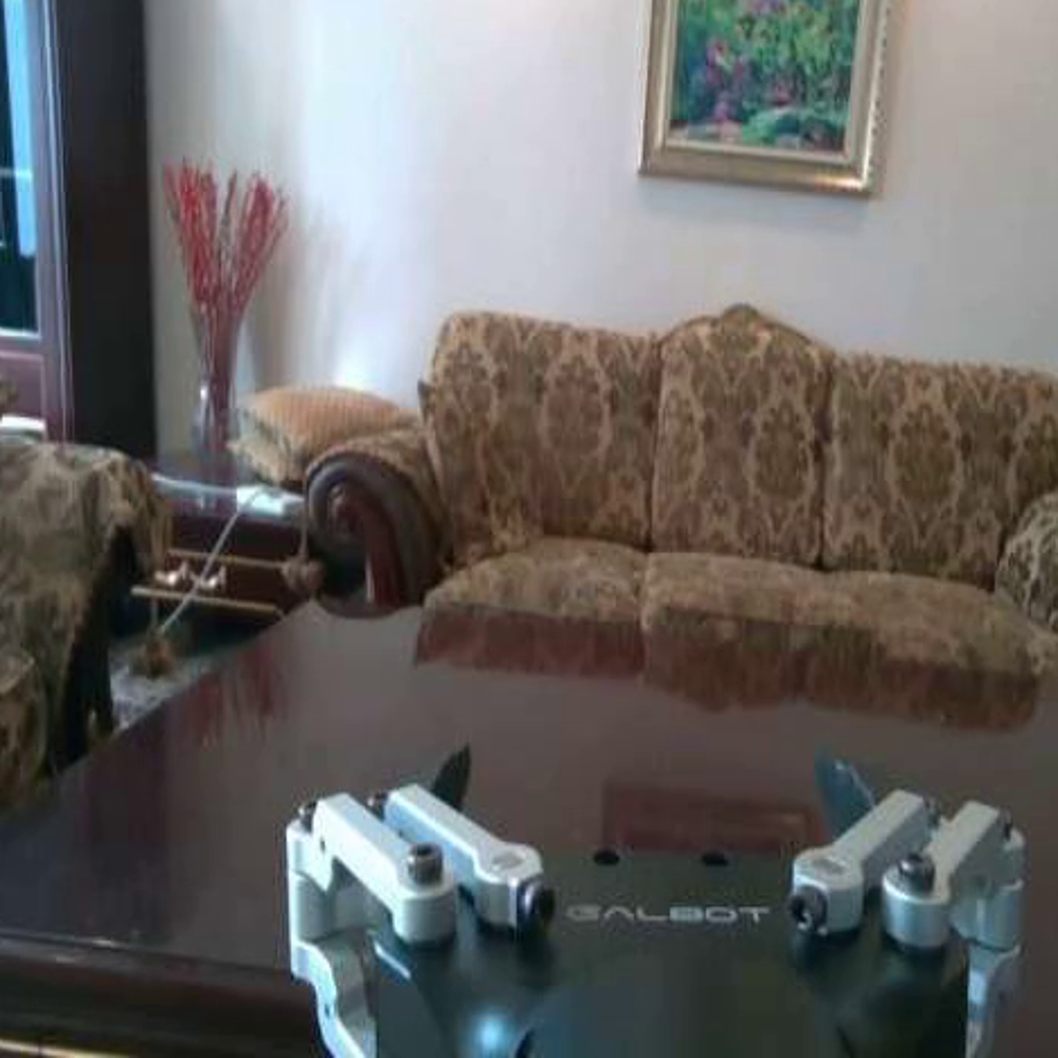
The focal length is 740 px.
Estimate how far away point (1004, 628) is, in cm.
184.0
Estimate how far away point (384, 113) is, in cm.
262.1
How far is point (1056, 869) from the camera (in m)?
0.81
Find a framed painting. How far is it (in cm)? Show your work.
Pixel: (765, 64)
Edges: (648, 67), (882, 85)
Size in pixels = √((882 − 648)² + (85 − 67)²) = 235 px
Actual size ≈ 79.0 cm
Depth = focal length × actual size ÷ size in pixels = 740 × 79.0 ÷ 235 = 248.8 cm
